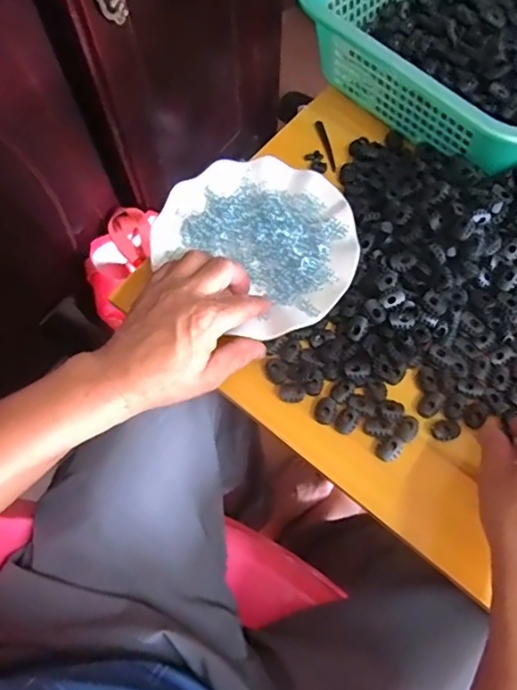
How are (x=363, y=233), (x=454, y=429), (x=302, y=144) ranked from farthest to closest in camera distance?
(x=302, y=144)
(x=363, y=233)
(x=454, y=429)

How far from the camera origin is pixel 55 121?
25.89 inches

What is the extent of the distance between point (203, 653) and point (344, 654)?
0.393ft

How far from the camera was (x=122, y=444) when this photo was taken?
0.485 metres

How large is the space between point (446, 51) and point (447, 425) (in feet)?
1.325

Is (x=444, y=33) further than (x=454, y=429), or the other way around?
(x=444, y=33)

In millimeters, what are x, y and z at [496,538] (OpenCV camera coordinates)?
(152, 124, 337)

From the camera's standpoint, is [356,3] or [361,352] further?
[356,3]

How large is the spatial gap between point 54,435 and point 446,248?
1.132 ft

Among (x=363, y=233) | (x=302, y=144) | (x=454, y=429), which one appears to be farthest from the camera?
(x=302, y=144)

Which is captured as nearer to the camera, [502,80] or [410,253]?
[410,253]

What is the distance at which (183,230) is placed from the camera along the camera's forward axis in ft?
1.606

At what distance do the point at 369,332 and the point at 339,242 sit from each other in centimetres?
9.0

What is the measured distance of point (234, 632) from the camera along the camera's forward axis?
1.607 ft

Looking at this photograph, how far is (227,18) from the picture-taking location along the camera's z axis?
2.510 ft

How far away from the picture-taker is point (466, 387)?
43.9 centimetres

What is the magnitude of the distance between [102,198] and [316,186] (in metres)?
0.421

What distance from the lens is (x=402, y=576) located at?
0.481m

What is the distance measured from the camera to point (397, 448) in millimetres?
422

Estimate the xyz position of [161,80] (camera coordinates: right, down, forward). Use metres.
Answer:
(-0.138, -0.378, 0.750)

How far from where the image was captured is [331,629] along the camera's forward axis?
1.541ft

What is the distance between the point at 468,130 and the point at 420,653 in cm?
44.5

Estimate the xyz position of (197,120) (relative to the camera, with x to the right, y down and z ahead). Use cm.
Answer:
(-10.0, -36.6, 85.7)
